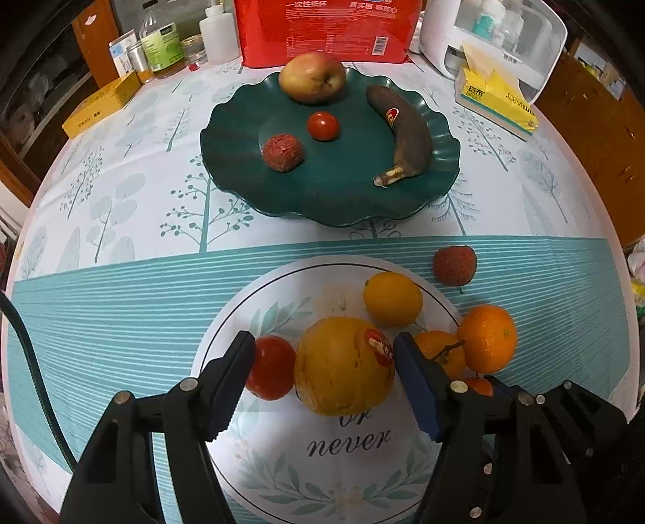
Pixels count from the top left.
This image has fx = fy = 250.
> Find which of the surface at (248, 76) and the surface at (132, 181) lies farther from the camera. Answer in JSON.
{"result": "surface at (248, 76)"}
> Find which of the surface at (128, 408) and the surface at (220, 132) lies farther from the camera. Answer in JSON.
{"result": "surface at (220, 132)"}
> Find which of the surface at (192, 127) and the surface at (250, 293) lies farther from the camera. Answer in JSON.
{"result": "surface at (192, 127)"}
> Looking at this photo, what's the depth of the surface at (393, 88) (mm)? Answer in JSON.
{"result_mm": 227}
